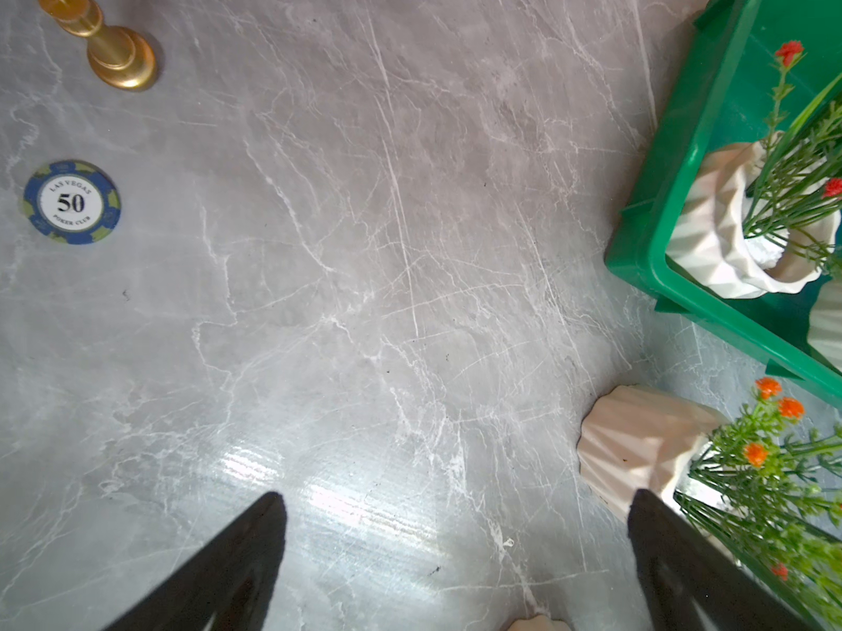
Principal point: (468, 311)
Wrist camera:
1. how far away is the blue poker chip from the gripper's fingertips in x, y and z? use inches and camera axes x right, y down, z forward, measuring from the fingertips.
(-8.0, -4.1, 3.5)
